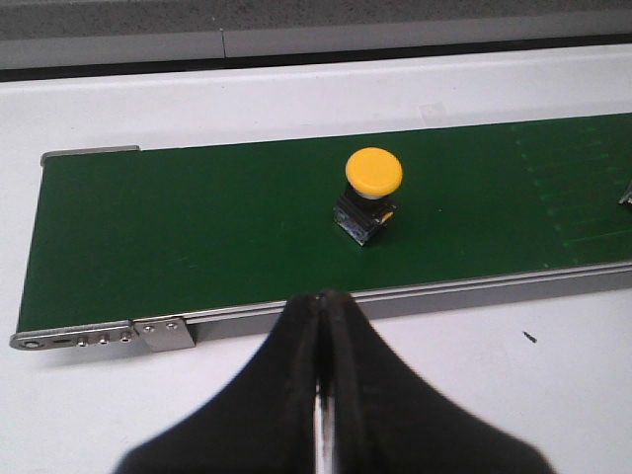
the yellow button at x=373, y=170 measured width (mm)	36
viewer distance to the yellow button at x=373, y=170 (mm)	308
